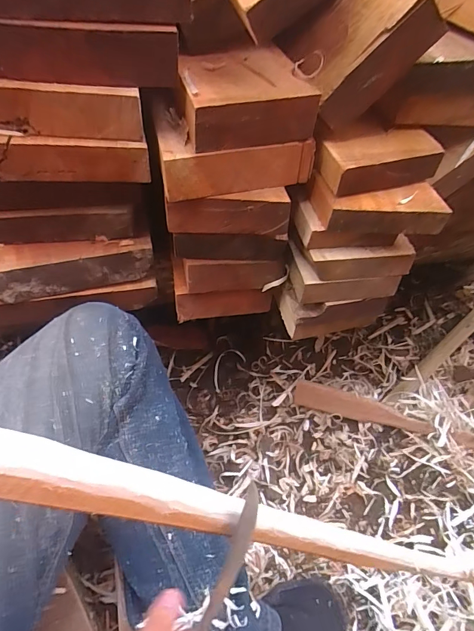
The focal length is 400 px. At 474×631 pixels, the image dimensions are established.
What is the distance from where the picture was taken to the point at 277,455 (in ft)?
2.136

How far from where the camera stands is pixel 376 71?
1.191ft

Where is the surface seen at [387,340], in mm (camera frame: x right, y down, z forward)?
(302, 50, 797)

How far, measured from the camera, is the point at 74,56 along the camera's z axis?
0.313 m

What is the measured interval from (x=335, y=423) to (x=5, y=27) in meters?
0.653

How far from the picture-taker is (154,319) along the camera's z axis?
0.725 m

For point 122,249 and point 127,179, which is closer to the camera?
point 127,179

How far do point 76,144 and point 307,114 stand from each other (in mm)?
214

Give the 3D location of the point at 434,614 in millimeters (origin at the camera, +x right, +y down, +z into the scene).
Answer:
(266, 403, 535)

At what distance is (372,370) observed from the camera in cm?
74.8

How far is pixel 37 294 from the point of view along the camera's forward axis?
0.452m

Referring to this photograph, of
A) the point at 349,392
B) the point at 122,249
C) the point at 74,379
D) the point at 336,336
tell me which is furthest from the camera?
the point at 336,336

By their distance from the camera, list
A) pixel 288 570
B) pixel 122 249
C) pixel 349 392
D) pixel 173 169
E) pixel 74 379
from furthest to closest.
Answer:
pixel 349 392 → pixel 288 570 → pixel 122 249 → pixel 74 379 → pixel 173 169

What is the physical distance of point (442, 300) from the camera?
0.845m

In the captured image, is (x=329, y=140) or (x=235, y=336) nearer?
(x=329, y=140)

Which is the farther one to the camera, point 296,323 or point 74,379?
point 296,323

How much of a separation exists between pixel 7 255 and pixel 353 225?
37.4 cm

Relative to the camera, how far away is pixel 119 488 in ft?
0.678

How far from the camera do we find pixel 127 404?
1.365 feet

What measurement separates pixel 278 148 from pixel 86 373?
0.961 feet

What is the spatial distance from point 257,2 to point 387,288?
316mm

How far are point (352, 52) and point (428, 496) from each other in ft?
2.041

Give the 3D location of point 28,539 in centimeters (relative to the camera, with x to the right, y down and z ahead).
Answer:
(-18.2, 19.6, 34.8)
